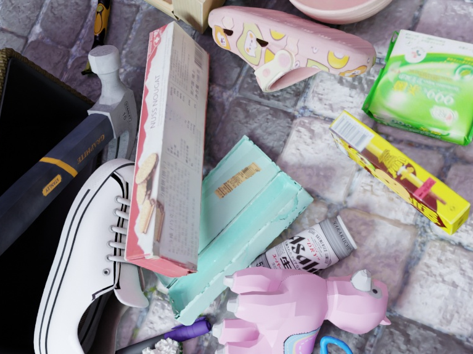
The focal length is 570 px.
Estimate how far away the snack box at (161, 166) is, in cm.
60.7
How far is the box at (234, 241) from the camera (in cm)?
61.2
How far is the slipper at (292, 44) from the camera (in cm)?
60.8
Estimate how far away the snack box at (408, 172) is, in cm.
54.4
